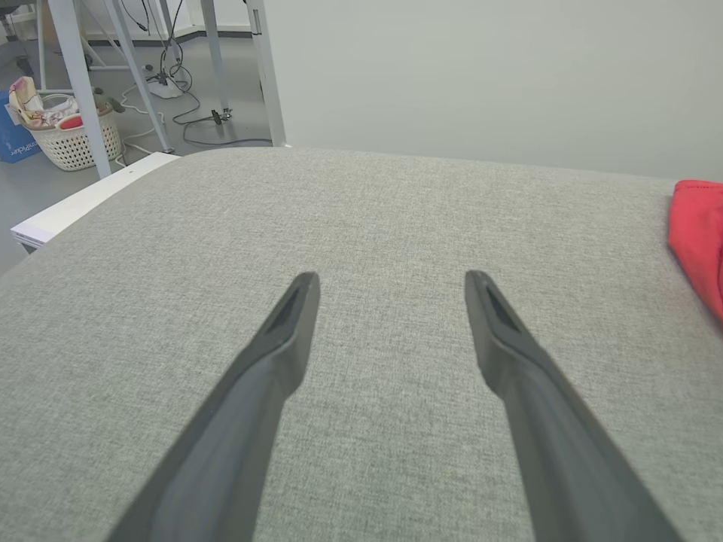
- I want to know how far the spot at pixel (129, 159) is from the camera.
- 121.4 cm.
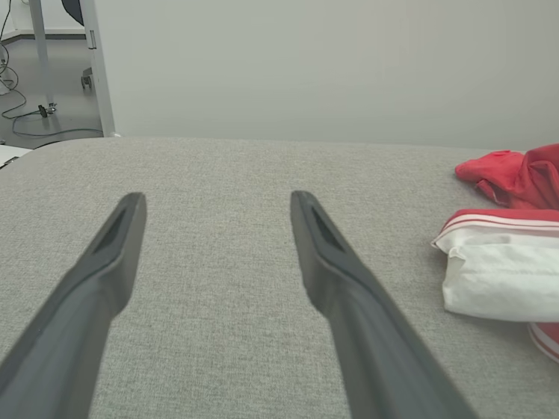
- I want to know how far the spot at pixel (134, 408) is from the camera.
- 19.3 cm.
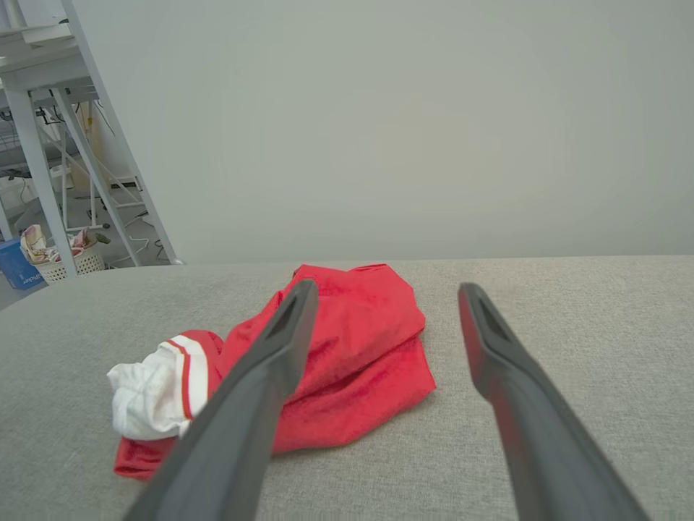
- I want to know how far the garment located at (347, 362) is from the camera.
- 23.8 cm.
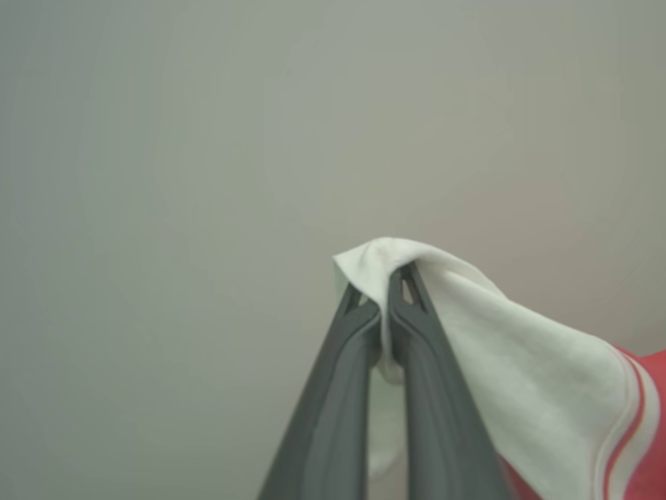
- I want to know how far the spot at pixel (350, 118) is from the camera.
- 36.1 cm.
